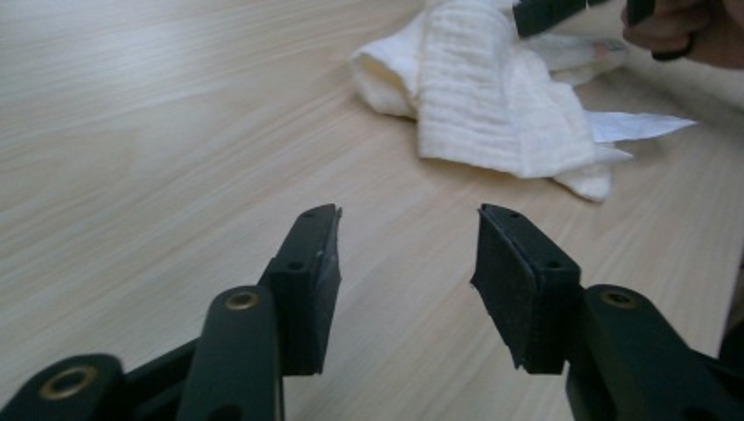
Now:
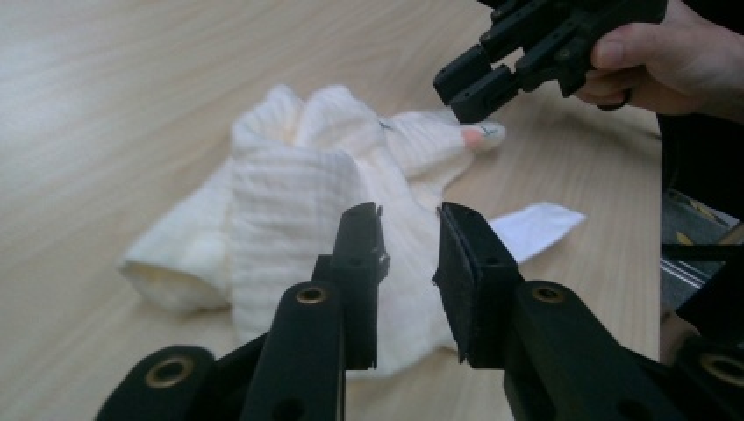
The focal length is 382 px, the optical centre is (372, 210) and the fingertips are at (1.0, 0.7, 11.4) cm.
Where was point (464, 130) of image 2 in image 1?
[594, 42]
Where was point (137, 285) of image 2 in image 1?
[358, 76]
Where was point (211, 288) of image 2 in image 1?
[406, 91]
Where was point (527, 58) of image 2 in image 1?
out of view
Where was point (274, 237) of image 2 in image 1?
[458, 61]
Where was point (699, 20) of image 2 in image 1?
out of view
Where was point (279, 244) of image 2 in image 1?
[462, 67]
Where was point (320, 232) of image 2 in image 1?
[492, 65]
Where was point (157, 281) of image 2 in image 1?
[368, 79]
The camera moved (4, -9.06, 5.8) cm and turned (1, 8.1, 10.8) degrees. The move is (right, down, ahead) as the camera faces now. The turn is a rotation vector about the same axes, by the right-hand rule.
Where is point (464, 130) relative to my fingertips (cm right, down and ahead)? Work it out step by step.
Same point in image 1: (594, 42)
Lens distortion: small
Corrected for the turn = (594, 42) rotated by (-1, -8.1, -10.8) degrees = (494, 29)
Disparity in y = 29 − 130 = -101 px
Pixels from centre = 29 − 210 = -181 px
Depth = (focal length × move down − pixels from centre × move ahead) / disparity = (382 × (-9.06) − (-181) × 5.8) / (-101) = (-3460.92 − (-1049.8)) / (-101) = -2411.12 / (-101) = 23.9 cm
Right of the camera = (x − centre x) × depth / focal length = (464 − 372) × 23.9 / 382 = 5.8 cm
Down from the camera = (y − centre y) × depth / focal length = (130 − 210) × 23.9 / 382 = -5.0 cm
Offset = (right, down, depth) − fingertips = (5.8, -5.0, 23.9) − (1.0, 0.7, 11.4) = (4.8, -5.7, 12.5) cm
Would closing now pinch that exact spot? no
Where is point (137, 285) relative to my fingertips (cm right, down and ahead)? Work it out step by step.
Same point in image 1: (358, 76)
Lens distortion: small
Corrected for the turn = (358, 76) rotated by (-1, -8.1, -10.8) degrees = (279, 91)
Disparity in y = 91 − 285 = -194 px
Pixels from centre = 91 − 210 = -119 px
Depth = (focal length × move down − pixels from centre × move ahead) / disparity = (382 × (-9.06) − (-119) × 5.8) / (-194) = (-3460.92 − (-690.2)) / (-194) = -2770.72 / (-194) = 14.3 cm
Right of the camera = (x − centre x) × depth / focal length = (137 − 372) × 14.3 / 382 = -8.8 cm
Down from the camera = (y − centre y) × depth / focal length = (285 − 210) × 14.3 / 382 = 2.8 cm
Offset = (right, down, depth) − fingertips = (-8.8, 2.8, 14.3) − (1.0, 0.7, 11.4) = (-9.8, 2.1, 2.9) cm
Would closing now pinch that exact spot? no
